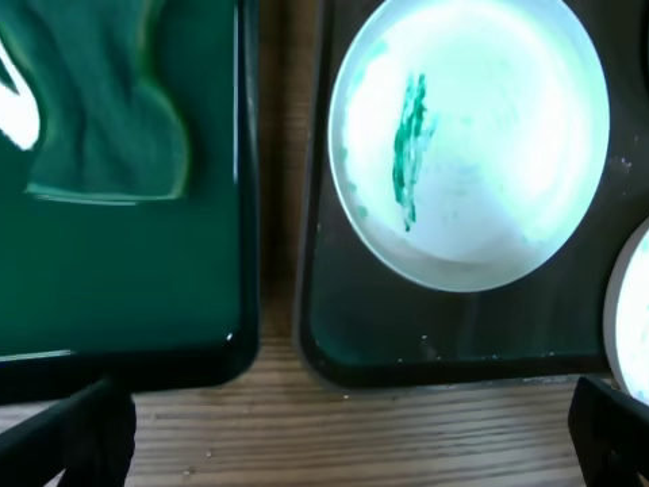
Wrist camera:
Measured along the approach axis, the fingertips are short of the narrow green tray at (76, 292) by 12.3 centimetres.
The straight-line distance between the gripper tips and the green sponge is 16.7 centimetres.
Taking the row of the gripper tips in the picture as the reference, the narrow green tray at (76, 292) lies above it.
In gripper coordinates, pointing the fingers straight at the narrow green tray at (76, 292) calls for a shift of 14.5 centimetres left and 5.1 centimetres down.
